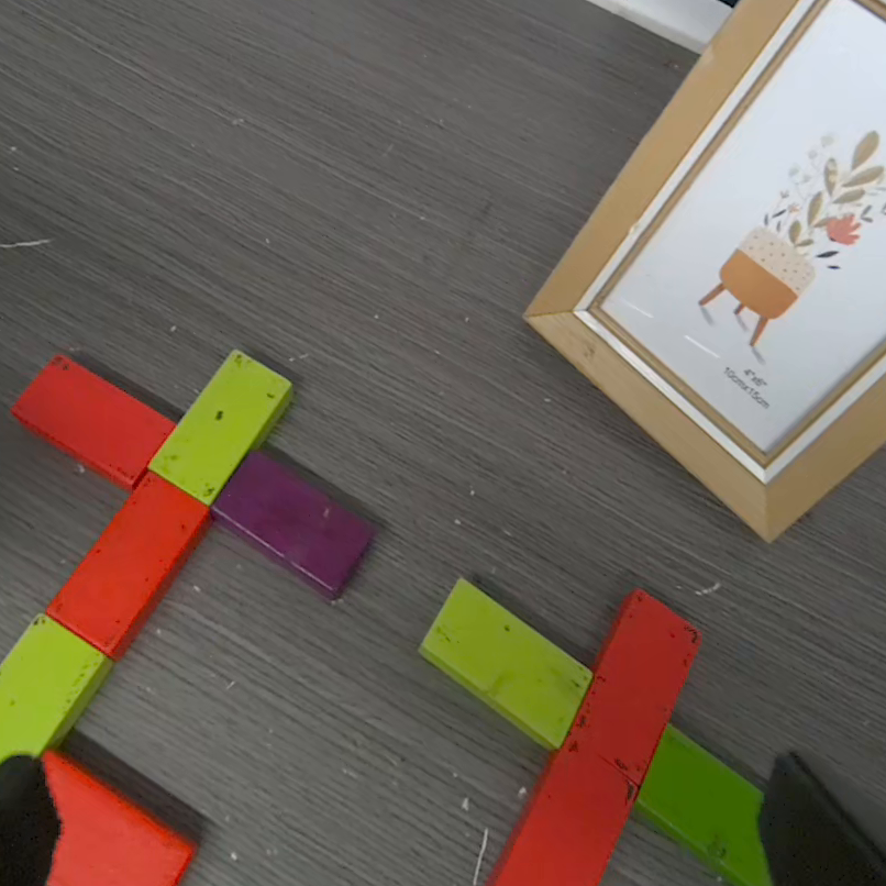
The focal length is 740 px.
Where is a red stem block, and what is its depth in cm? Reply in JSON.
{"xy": [112, 593], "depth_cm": 26.9}
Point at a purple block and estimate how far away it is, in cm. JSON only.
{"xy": [280, 515], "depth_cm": 28.9}
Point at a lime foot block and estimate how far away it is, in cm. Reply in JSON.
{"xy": [46, 679], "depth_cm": 25.5}
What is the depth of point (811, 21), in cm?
26.3
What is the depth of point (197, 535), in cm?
28.4
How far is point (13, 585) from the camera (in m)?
0.28
